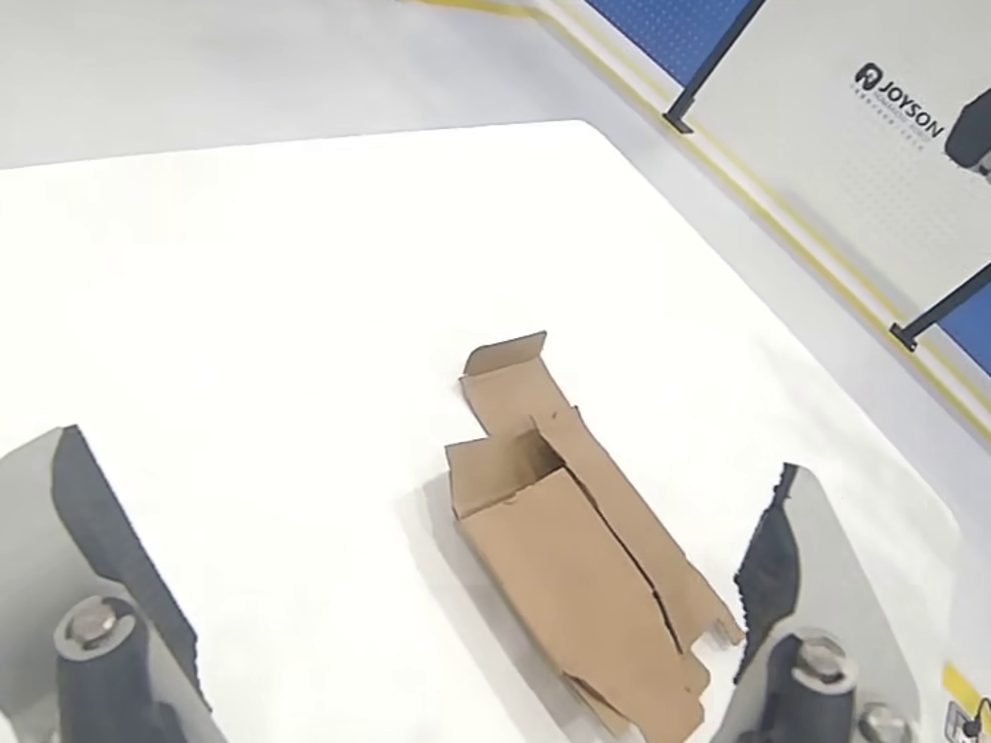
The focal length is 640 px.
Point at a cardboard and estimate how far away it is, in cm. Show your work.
Position in the image: (586, 565)
Opposite edges: (463, 373), (698, 724)
Span in the image = √((698 - 463)² + (724 - 373)²) = 422 px
Real span ≈ 22.3 cm
Distance from the camera = focal length × real span / span in the image = 640 × 22.3 / 422 = 33.8 cm
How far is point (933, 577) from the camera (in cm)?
54.7
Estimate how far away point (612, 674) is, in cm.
28.4
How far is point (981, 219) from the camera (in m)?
2.318
